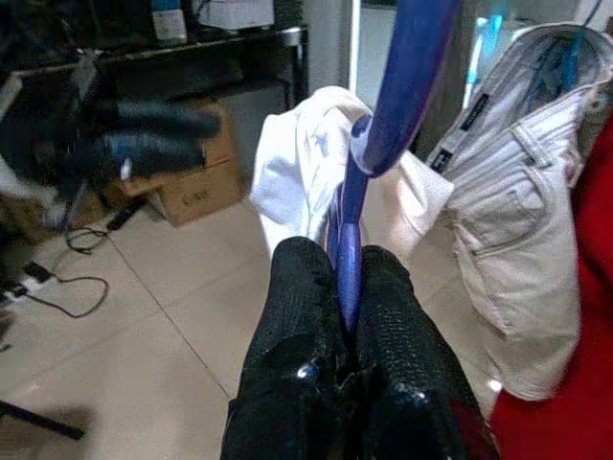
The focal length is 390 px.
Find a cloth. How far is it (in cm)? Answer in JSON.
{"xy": [510, 158], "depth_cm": 41.2}
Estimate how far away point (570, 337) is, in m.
0.469
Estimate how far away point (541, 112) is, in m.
0.393
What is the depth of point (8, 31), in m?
1.048
